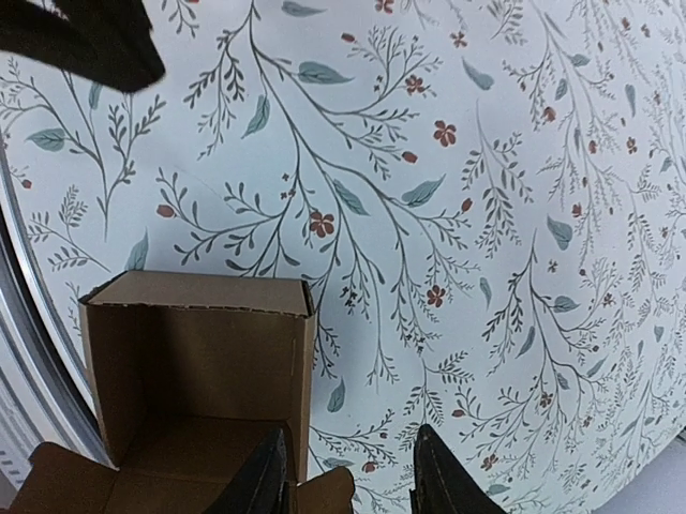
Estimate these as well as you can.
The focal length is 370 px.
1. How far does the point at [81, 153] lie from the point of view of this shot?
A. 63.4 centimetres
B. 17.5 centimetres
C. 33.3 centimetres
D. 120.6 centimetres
B. 17.5 centimetres
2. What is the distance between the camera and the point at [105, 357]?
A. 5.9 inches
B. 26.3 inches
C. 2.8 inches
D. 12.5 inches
A. 5.9 inches
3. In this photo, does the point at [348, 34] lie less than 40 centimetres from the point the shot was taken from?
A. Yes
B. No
A. Yes
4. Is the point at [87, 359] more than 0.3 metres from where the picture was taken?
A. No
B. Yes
A. No
